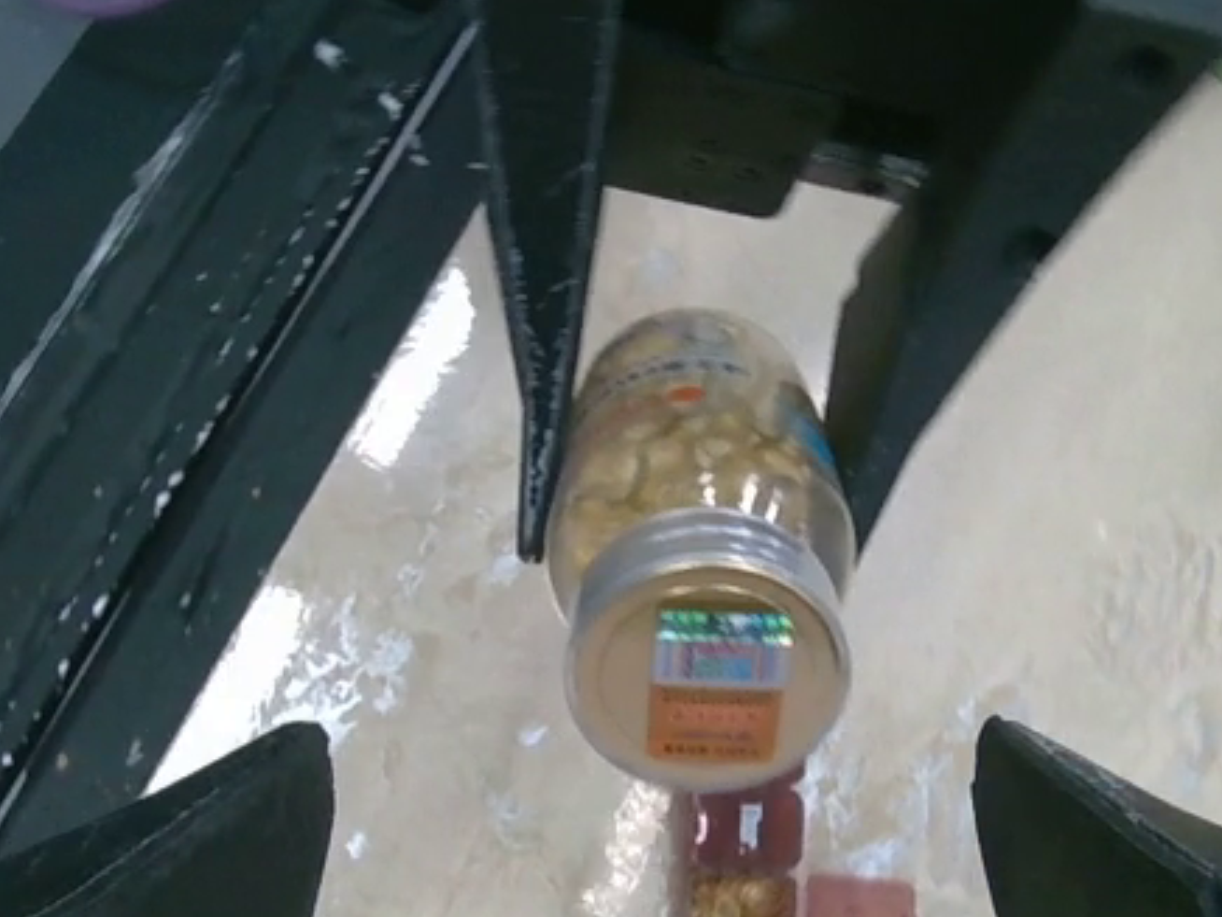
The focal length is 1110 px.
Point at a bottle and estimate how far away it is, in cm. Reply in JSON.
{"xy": [699, 528], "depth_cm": 15.1}
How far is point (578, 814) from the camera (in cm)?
39.0
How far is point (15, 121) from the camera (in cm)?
38.2
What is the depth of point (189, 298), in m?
0.388
